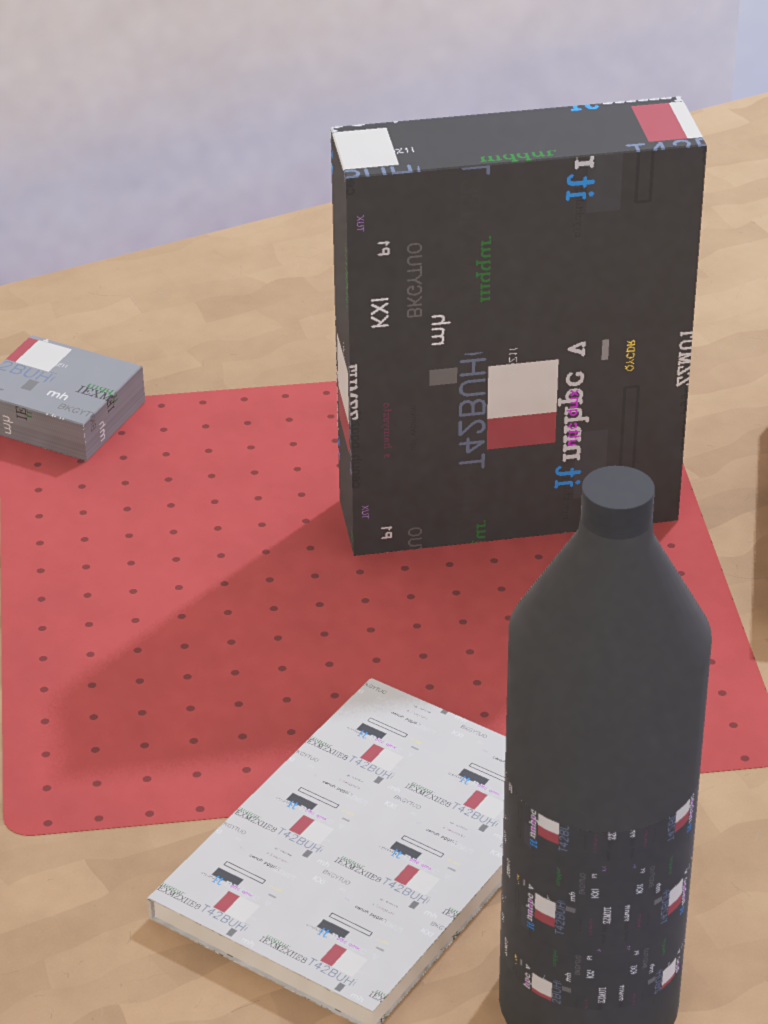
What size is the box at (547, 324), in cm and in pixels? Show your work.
Actual size ≈ 20.5 cm
Endpoints: (335, 330), (693, 321)
Apparent size = √((693 - 335)² + (330 - 321)²) = 358 px
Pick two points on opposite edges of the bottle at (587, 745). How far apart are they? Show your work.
Actual size ≈ 8.6 cm
Endpoints: (505, 743), (701, 748)
Apparent size = √((701 - 505)² + (748 - 743)²) = 196 px
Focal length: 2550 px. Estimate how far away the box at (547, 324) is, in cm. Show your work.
Distance from the camera = focal length × actual size / apparent size = 2550 × 20.5 / 358 = 146.0 cm
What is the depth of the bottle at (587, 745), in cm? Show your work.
Distance from the camera = focal length × actual size / apparent size = 2550 × 8.6 / 196 = 111.9 cm
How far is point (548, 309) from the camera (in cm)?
143.8
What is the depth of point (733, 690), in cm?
142.4
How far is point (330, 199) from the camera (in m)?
1.997
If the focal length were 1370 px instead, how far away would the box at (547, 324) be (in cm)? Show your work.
Distance from the camera = focal length × actual size / apparent size = 1370 × 20.5 / 358 = 78.4 cm
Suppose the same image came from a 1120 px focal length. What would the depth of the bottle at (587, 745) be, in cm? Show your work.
Distance from the camera = focal length × actual size / apparent size = 1120 × 8.6 / 196 = 49.1 cm
